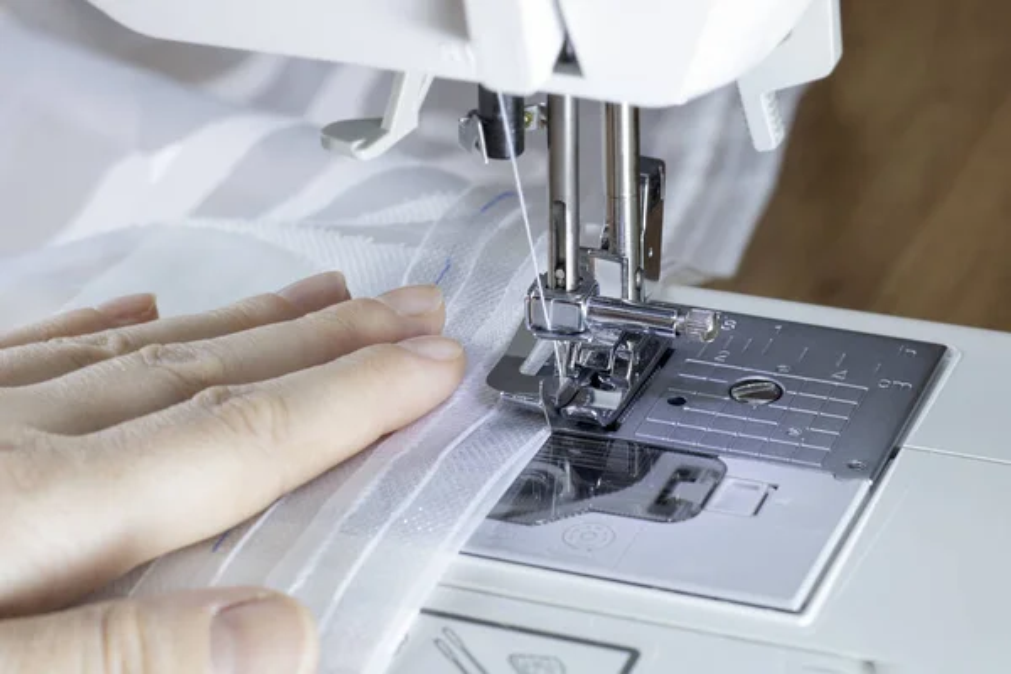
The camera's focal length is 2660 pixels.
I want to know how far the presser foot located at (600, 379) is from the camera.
Estimated at 56.9 centimeters.

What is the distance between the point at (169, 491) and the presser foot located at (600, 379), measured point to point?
roughly 10.7 centimeters

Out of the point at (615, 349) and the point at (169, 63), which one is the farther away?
It would be the point at (169, 63).

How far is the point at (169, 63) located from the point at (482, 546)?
About 24.6 centimeters.

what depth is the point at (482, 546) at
I'd estimate 52.8 centimeters.

